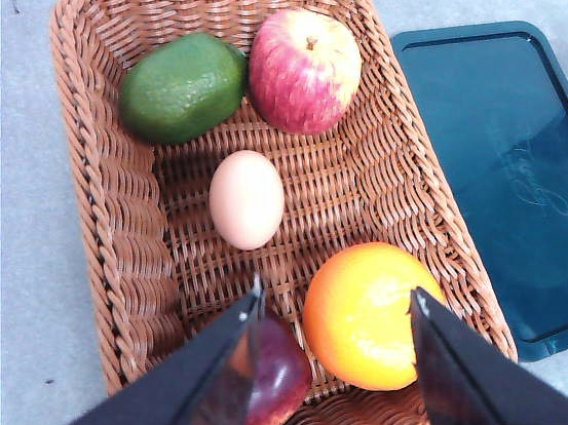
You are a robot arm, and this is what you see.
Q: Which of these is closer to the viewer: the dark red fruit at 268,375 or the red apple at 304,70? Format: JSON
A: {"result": "dark red fruit"}
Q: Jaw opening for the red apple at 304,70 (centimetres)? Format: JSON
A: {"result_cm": 6.9}
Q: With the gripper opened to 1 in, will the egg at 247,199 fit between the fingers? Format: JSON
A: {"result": false}
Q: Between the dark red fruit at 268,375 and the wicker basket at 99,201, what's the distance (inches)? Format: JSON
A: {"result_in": 4.6}
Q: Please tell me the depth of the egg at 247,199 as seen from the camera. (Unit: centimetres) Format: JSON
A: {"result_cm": 26.1}
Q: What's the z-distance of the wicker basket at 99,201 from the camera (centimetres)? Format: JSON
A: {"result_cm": 22.7}
